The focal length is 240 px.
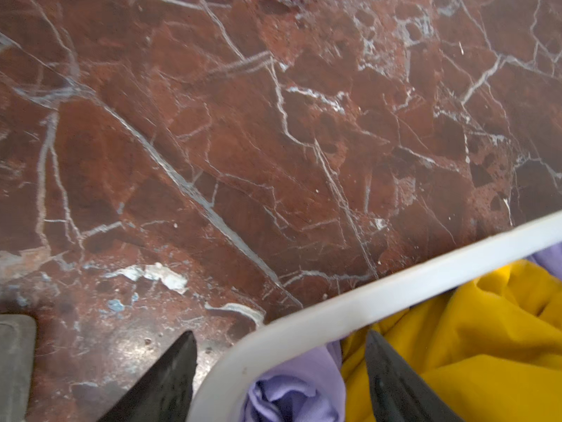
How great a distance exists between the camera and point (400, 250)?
0.219 metres

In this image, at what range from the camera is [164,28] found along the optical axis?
0.187m

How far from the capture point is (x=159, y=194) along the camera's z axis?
0.178 m

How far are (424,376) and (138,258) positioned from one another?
0.224m

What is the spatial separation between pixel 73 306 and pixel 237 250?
11.6 cm

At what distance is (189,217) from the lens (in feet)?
0.596

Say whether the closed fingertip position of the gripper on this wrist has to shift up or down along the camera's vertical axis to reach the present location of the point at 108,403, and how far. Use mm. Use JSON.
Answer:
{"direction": "down", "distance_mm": 74}

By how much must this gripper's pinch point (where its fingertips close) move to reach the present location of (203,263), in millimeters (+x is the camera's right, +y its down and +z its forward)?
(-58, -13, 87)

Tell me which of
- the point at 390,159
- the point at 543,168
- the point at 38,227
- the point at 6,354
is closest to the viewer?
the point at 6,354

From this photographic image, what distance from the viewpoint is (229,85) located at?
7.67 inches

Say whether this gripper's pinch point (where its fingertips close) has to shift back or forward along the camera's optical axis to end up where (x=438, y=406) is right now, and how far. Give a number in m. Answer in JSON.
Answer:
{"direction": "back", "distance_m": 0.035}

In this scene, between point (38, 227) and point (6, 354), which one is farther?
point (38, 227)

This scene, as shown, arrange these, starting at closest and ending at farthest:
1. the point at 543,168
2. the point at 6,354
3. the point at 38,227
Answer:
the point at 6,354
the point at 38,227
the point at 543,168

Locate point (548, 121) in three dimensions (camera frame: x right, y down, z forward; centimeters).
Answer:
(30.8, -9.6, 27.2)

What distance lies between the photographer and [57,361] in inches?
6.21

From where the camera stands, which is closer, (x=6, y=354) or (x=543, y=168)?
(x=6, y=354)

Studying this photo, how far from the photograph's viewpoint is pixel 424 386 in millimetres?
65

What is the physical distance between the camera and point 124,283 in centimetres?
16.9

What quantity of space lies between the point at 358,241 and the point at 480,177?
0.504 feet

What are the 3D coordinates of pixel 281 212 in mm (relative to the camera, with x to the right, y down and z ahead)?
(0, 2, 197)

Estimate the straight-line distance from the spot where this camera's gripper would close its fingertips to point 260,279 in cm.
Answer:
9.7

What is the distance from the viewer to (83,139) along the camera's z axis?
0.170 metres

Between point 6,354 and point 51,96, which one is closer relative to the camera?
point 6,354

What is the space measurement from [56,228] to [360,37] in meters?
0.292

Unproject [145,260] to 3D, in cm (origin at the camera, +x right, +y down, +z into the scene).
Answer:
(-10.0, 3.4, 17.3)

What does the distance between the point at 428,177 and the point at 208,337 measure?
9.38 inches

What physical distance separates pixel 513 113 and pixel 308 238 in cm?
27.0
